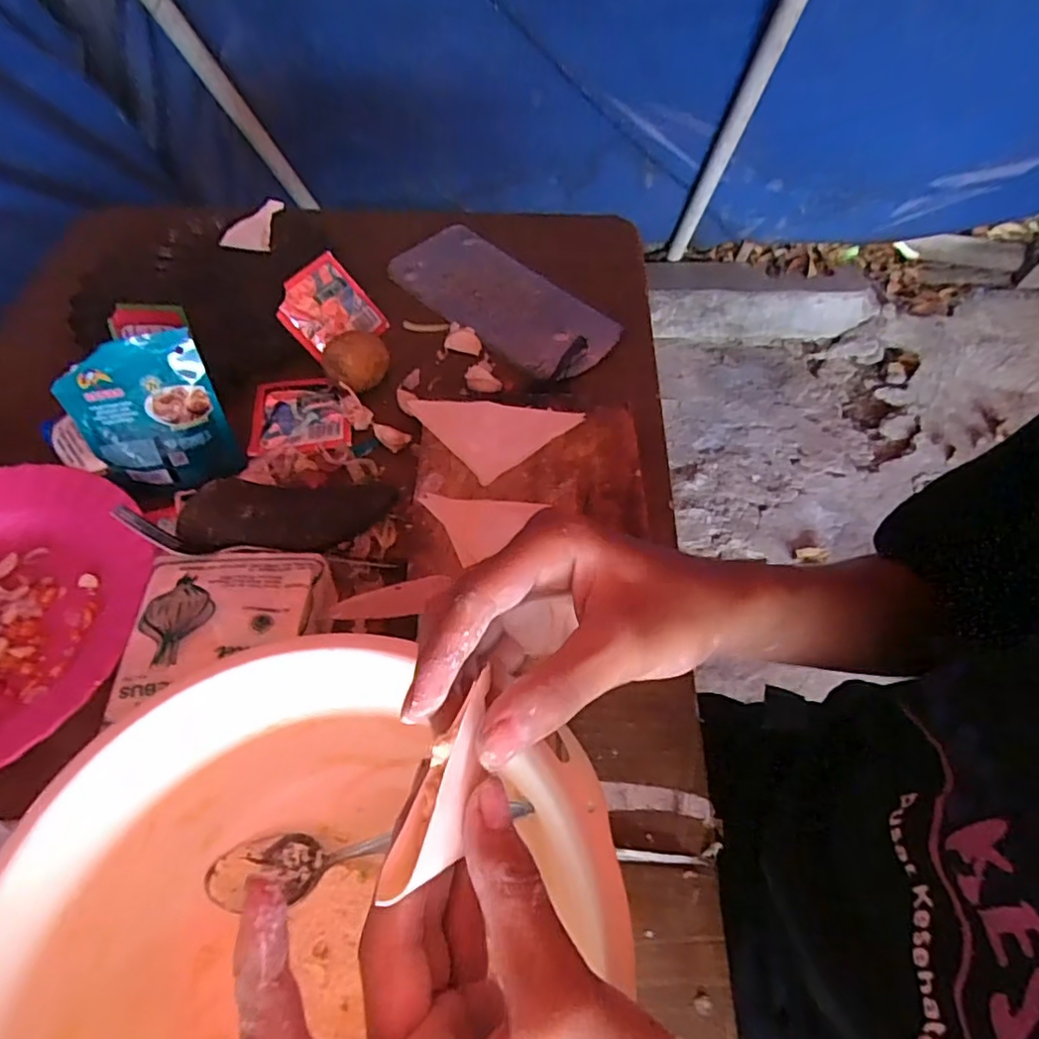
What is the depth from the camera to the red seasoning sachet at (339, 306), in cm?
52.7
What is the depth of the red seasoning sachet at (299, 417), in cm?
49.5
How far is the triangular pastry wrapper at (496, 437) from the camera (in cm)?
46.3
